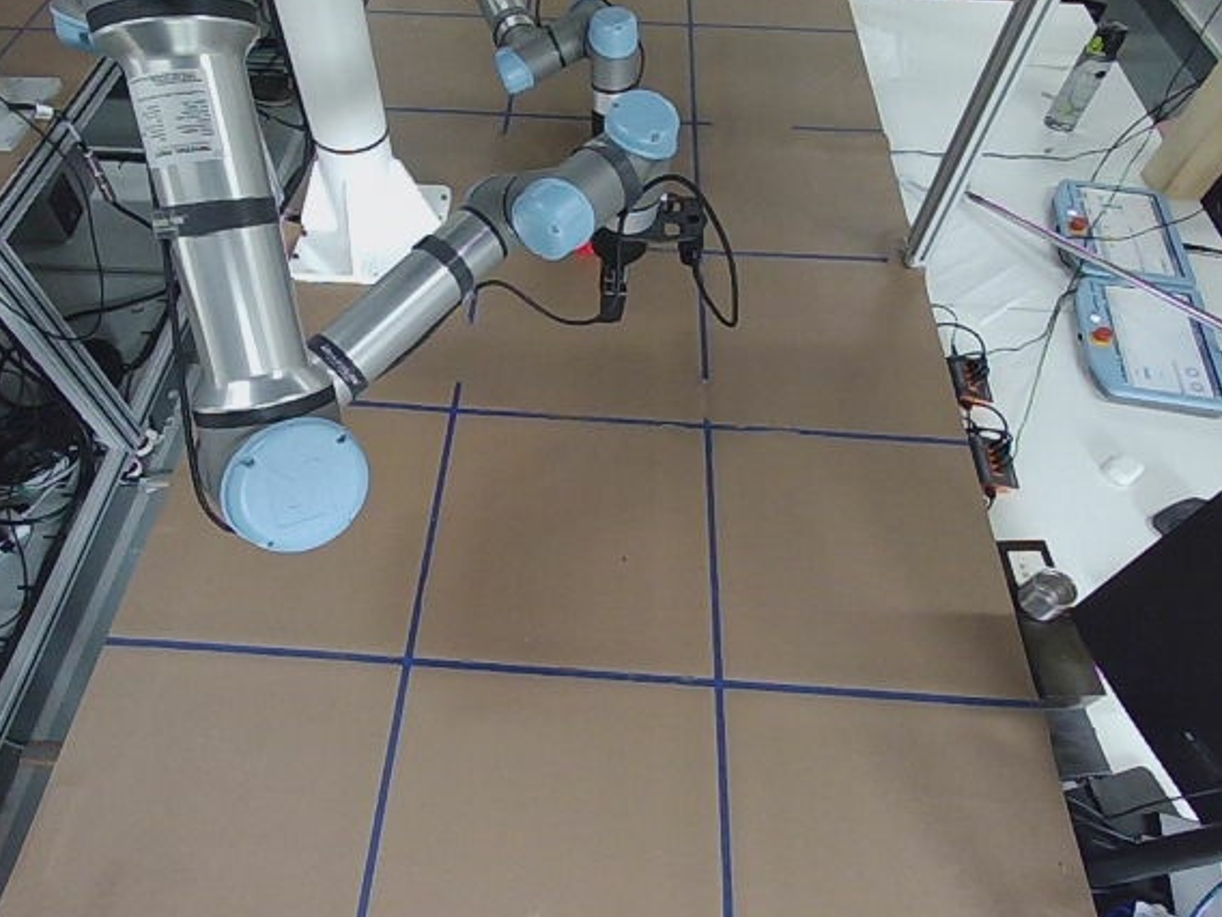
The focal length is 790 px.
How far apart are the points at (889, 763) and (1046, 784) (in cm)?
18.5
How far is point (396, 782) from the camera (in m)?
0.940
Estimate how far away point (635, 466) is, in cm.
119.6
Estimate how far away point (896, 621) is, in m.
1.058
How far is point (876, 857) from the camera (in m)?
0.895
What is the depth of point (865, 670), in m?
1.020
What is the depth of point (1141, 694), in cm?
91.9
